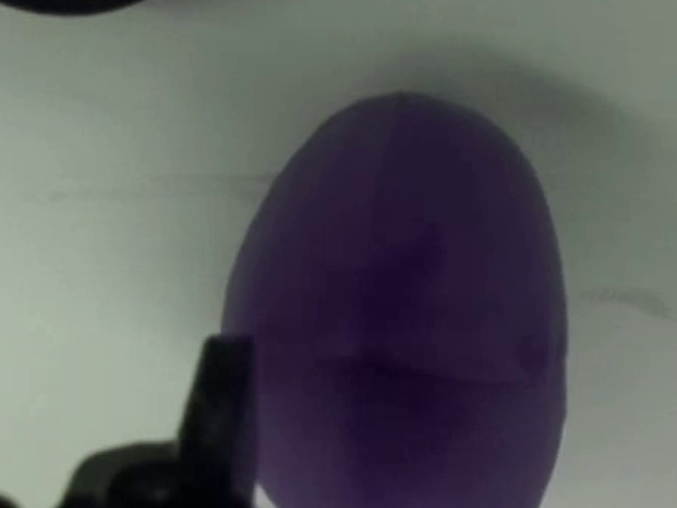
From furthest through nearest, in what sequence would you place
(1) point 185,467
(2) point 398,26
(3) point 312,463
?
1. (2) point 398,26
2. (3) point 312,463
3. (1) point 185,467

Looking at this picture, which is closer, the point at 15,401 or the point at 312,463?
the point at 312,463

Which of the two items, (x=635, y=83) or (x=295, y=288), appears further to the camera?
(x=635, y=83)

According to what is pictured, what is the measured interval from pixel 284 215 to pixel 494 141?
0.042 m

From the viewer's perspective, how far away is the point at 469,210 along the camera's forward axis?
0.191 meters

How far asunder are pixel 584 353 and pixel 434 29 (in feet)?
0.254

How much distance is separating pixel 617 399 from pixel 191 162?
10.7 cm

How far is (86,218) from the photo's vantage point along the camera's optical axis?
23.8 cm

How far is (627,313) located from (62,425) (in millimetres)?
127

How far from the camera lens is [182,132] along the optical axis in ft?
0.771

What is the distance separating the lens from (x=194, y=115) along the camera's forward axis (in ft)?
0.769

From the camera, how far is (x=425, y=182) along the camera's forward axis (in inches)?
7.52

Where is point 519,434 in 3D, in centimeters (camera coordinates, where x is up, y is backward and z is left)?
(-3.0, -18.4, -3.0)

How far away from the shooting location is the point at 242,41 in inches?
9.11

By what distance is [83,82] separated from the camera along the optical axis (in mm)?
233

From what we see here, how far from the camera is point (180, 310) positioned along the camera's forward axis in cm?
24.2

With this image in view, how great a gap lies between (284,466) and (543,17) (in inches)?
4.29

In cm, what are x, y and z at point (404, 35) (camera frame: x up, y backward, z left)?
(4.6, -23.1, -1.4)

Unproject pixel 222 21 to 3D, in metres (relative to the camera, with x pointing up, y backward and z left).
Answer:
(0.049, -0.231, 0.024)

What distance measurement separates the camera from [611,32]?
231 mm

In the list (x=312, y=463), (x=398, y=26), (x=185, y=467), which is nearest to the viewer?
(x=185, y=467)
